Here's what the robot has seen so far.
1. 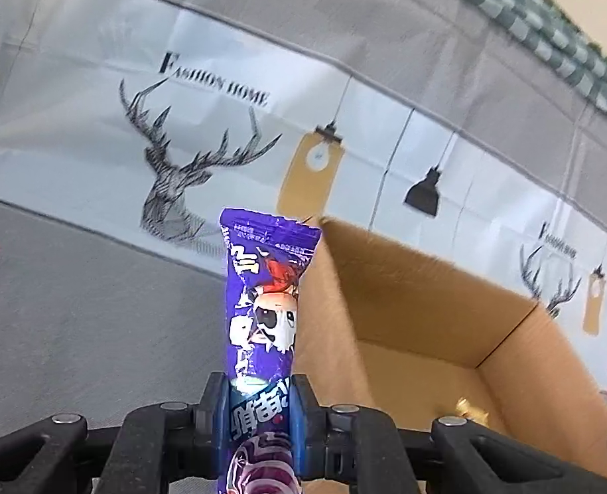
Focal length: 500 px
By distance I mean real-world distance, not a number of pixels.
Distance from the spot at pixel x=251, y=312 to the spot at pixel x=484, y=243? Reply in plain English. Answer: They're about 61.8 cm apart.
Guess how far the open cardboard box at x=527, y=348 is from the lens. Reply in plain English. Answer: About 45.8 cm from the camera.
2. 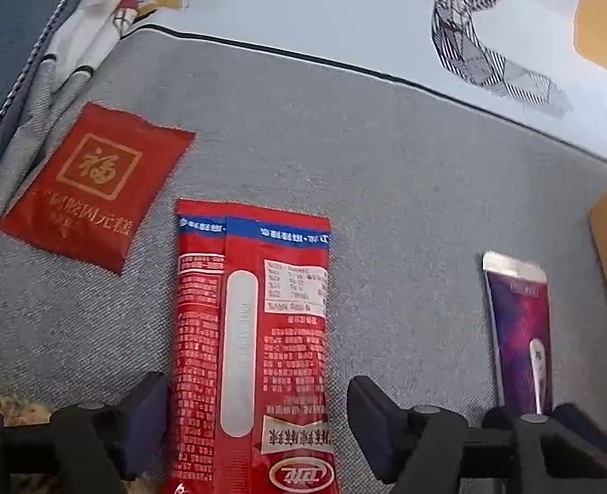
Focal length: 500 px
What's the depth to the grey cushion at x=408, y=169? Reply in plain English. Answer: Its depth is about 24.9 cm.
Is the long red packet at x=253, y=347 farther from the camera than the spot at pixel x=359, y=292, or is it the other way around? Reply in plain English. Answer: It's the spot at pixel x=359, y=292.
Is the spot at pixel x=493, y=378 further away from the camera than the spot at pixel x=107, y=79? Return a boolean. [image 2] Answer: false
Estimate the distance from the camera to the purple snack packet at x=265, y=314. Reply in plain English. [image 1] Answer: Around 15.0 cm.
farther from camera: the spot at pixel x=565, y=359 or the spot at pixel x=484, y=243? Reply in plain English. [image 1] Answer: I think the spot at pixel x=484, y=243.
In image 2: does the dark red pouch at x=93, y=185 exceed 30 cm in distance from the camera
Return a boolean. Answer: false
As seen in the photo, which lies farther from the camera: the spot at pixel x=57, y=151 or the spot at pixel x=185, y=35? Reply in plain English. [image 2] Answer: Probably the spot at pixel x=185, y=35.
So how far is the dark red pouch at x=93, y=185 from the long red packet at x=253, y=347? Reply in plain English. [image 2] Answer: My estimate is 9.4 cm.
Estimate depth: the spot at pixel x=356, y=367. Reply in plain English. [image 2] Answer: 18.3 cm, roughly.
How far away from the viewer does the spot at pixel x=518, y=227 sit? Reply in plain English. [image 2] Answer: About 25.2 cm from the camera.
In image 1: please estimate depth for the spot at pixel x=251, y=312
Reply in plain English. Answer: About 15.0 cm from the camera.
